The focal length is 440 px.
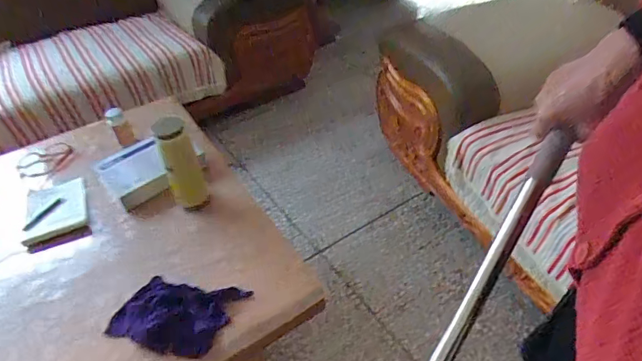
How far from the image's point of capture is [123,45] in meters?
1.885

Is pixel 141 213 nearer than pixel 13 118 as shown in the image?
Yes

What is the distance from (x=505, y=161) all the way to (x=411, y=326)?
1.818 ft

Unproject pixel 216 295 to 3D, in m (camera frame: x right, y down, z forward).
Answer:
(-0.194, 0.214, 0.827)

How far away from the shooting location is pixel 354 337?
1.292m

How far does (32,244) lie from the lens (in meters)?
0.984

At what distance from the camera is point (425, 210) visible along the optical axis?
1660 mm

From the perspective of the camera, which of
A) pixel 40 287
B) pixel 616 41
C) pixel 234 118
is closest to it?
pixel 616 41

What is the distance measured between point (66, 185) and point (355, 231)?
0.918 meters

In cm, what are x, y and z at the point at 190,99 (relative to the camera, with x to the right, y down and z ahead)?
(-65.0, -40.7, 222.1)

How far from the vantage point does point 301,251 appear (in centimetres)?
153.0

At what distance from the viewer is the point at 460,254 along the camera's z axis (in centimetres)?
148.3

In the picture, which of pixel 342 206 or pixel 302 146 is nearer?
pixel 342 206

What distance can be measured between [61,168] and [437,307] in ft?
3.761

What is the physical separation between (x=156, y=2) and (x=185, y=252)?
5.662 ft

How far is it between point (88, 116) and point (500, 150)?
1.542 meters

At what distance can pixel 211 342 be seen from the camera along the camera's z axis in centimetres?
75.5

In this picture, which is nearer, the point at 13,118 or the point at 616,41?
the point at 616,41

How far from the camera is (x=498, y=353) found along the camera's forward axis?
1.246 metres

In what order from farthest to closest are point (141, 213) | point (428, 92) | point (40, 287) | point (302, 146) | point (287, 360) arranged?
point (302, 146), point (428, 92), point (287, 360), point (141, 213), point (40, 287)

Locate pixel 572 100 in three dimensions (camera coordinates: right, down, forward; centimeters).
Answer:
(27.1, -8.6, 47.0)

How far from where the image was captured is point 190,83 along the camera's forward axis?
6.793 feet

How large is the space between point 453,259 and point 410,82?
653 mm
